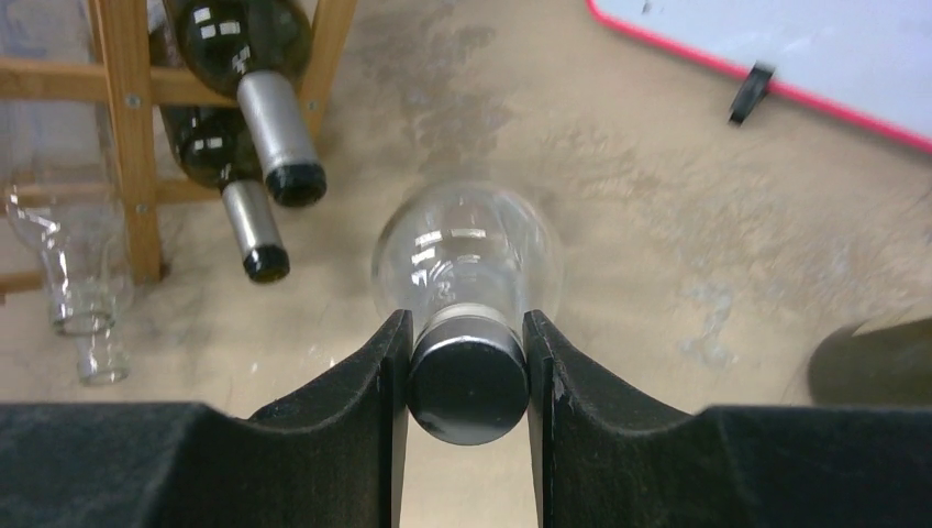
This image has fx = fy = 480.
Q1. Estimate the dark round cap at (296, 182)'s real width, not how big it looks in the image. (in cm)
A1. 2.7 centimeters

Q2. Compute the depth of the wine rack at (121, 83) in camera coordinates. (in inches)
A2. 10.3 inches

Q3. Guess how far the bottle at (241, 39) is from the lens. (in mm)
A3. 251 millimeters

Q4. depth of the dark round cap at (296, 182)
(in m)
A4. 0.229 meters

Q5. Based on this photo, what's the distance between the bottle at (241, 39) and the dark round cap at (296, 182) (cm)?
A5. 9.1 centimeters

